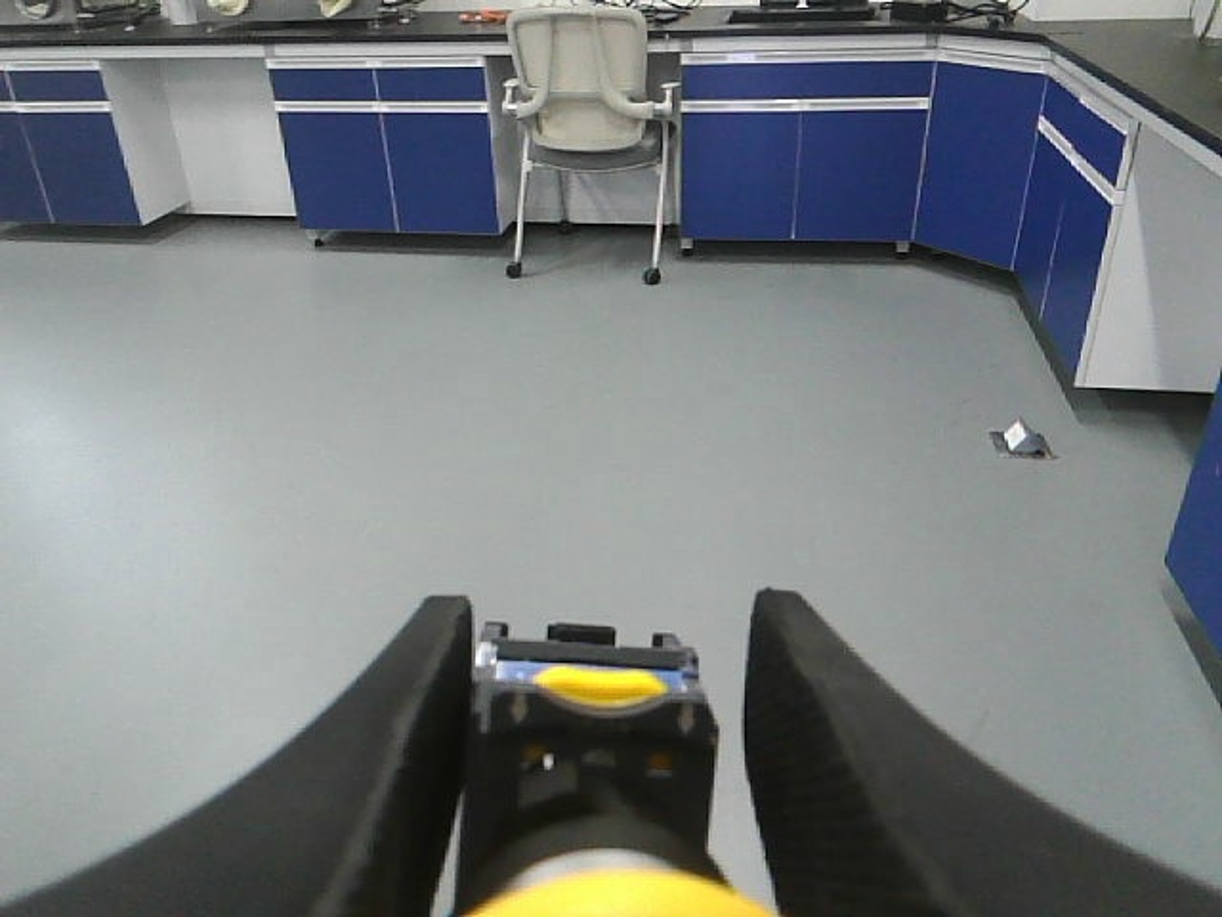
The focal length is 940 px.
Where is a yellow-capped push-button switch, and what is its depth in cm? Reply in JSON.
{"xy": [583, 686], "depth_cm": 11.2}
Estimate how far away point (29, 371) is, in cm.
274.6
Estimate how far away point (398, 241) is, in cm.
373.6
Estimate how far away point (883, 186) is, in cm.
318.0
